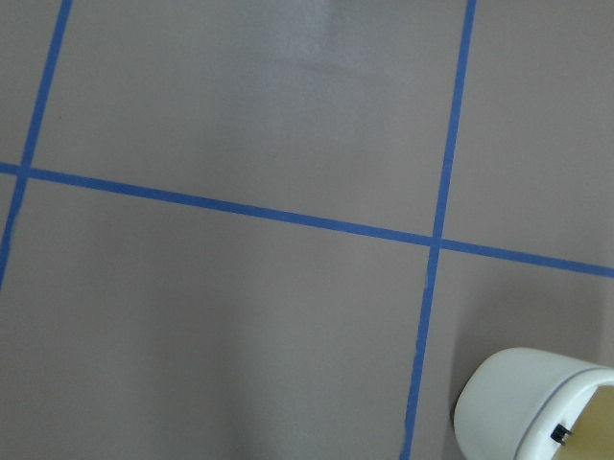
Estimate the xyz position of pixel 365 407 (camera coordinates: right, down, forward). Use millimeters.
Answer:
(55, 173, 427)

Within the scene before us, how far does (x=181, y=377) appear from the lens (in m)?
0.415

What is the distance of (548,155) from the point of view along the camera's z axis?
46.3 cm

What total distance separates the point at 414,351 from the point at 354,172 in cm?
18.6

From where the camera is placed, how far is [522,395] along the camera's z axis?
0.338m

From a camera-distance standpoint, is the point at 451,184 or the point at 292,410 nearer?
the point at 292,410

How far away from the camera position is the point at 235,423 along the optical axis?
41.6 centimetres

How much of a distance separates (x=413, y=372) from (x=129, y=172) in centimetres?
33.7

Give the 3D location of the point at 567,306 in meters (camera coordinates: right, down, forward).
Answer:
(0.265, 0.079, 0.452)

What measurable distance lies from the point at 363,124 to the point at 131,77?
0.761 feet

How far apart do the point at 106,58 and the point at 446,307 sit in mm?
414

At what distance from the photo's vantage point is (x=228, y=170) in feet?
1.423

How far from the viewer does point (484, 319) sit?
0.444 m

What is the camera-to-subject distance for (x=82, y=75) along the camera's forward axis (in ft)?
1.409

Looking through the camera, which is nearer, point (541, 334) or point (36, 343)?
point (36, 343)

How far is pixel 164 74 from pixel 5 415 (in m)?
0.350

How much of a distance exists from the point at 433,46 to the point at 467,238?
0.202 metres

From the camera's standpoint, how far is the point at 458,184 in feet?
1.483

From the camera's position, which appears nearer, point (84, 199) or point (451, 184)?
point (84, 199)

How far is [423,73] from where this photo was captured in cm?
45.8

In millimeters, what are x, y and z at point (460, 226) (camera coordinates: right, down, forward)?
(154, -2, 449)
